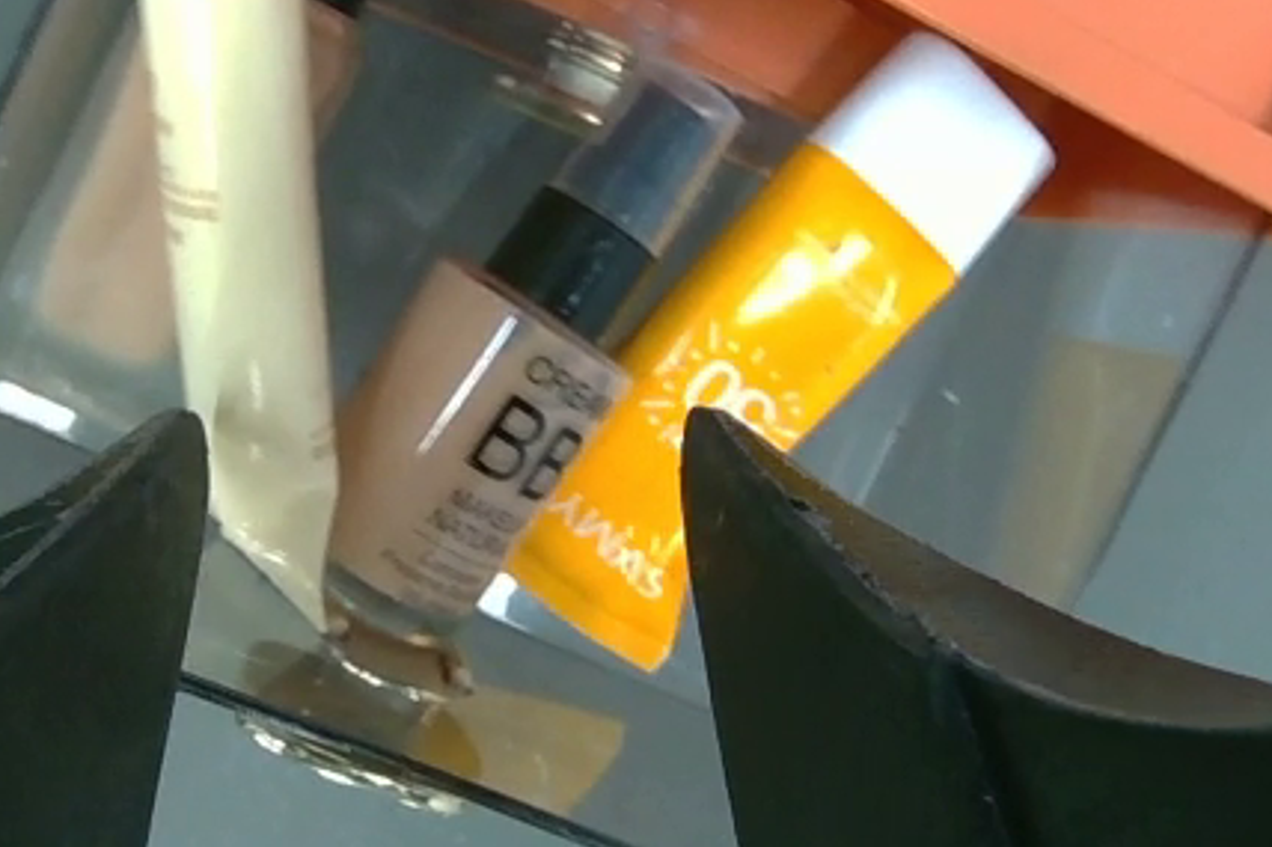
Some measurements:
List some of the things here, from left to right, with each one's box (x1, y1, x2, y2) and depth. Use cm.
- BB cream bottle: [327, 62, 740, 642], 17.2 cm
- yellow sunscreen tube: [508, 36, 1052, 669], 19.2 cm

